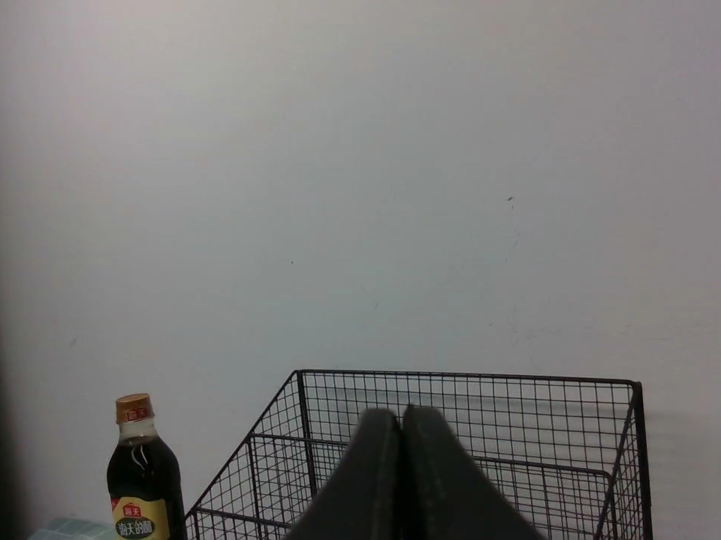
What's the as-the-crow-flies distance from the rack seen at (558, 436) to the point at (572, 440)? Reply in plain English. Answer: 1.3 cm or so.
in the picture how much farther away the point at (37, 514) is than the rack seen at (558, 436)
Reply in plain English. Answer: About 48.6 cm.
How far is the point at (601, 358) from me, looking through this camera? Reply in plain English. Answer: Looks like 59.6 cm.
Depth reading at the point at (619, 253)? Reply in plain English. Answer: Estimated at 57.3 cm.
